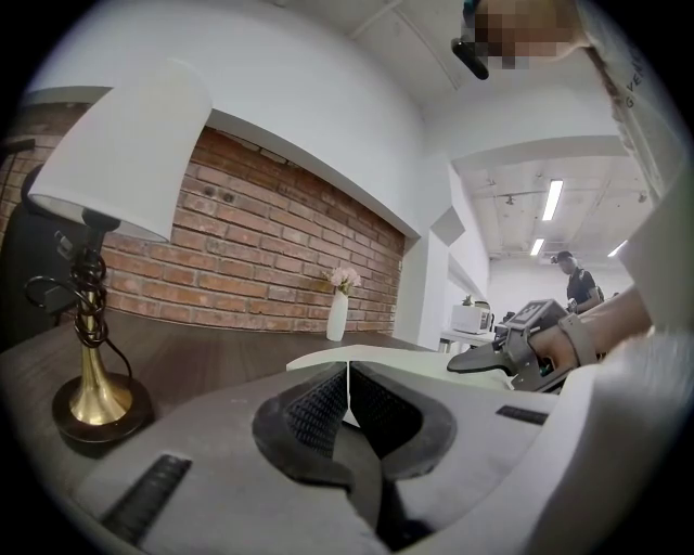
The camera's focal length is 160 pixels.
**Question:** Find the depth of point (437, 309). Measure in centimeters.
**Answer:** It's roughly 113.4 centimeters from the lens.

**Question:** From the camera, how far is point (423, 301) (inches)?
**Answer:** Point (423, 301) sits about 39.3 inches away.

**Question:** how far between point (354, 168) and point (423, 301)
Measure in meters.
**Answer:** Estimated: 0.870 meters.

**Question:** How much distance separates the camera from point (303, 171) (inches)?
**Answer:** Estimated at 25.9 inches.

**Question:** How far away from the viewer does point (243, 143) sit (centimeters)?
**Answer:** It's roughly 47.5 centimeters from the lens.

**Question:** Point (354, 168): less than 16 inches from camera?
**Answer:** No.

